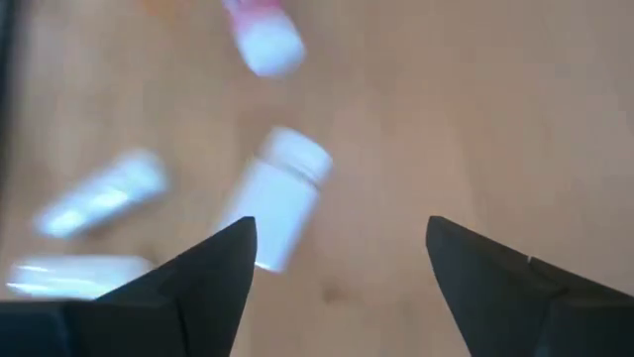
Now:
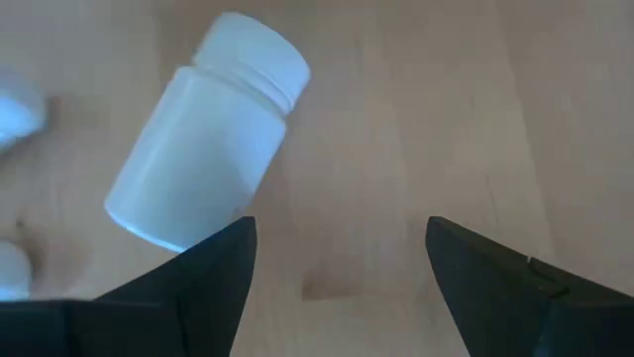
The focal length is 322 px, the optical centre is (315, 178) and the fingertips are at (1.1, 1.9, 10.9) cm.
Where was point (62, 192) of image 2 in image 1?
[178, 230]
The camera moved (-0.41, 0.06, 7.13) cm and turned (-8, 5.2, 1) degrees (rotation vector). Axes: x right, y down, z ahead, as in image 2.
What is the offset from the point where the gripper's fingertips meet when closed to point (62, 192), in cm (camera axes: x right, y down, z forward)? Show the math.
Match in image 1: (178, 230)
Lens distortion: small
Corrected for the turn = (178, 230) rotated by (8, -5.2, -1) degrees = (145, 189)
Parallax in x = 145 - 62 = 83 px
Pixels from centre = 145 - 315 = -170 px
Depth = (focal length * move right - pixels from centre * move ahead) / parallax = (322 * (-0.41) - (-170) * 7.13) / 83 = (-132.02 - (-1212.1)) / 83 = 1080.08 / 83 = 13.0 cm
Right of the camera ≈ -10.4 cm
Down from the camera ≈ 0.6 cm
Offset = (right, down, depth) - fingertips = (-10.4, 0.6, 13.0) - (1.1, 1.9, 10.9) = (-11.5, -1.3, 2.1) cm
Is that point where the fingertips would close? no
